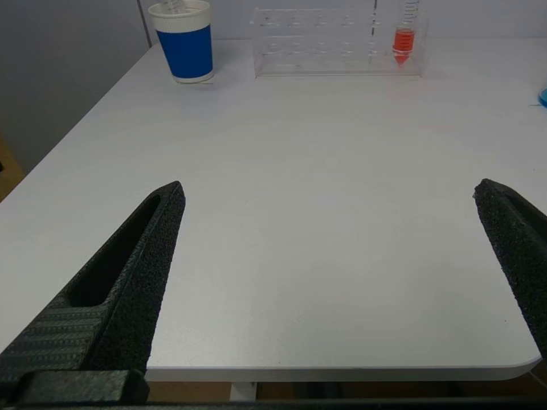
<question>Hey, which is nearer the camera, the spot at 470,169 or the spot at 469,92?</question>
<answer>The spot at 470,169.</answer>
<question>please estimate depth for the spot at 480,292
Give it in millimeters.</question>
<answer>238 millimeters.</answer>
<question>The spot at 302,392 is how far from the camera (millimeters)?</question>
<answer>237 millimeters.</answer>
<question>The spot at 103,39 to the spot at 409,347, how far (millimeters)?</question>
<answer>764 millimeters.</answer>
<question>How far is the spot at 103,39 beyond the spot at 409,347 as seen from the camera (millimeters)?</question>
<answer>508 millimeters.</answer>
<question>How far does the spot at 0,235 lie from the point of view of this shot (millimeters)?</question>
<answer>321 millimeters.</answer>
